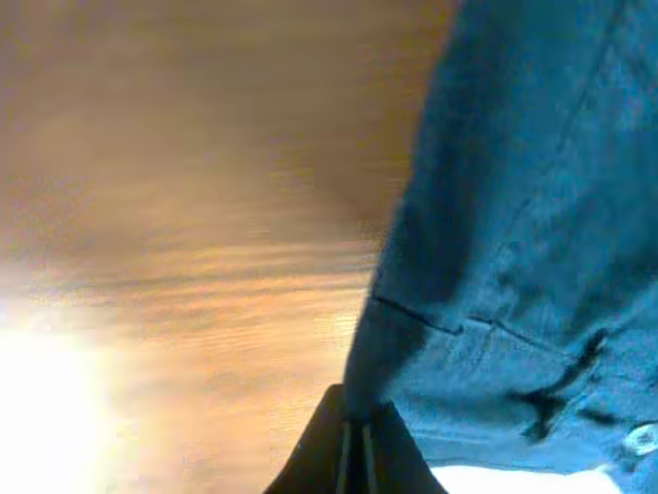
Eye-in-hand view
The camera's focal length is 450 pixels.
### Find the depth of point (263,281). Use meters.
approximately 0.255 meters

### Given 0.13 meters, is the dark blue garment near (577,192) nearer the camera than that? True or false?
false

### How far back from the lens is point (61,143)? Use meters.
approximately 0.239 meters

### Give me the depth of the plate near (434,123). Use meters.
This image doesn't seem to have a plate in it.

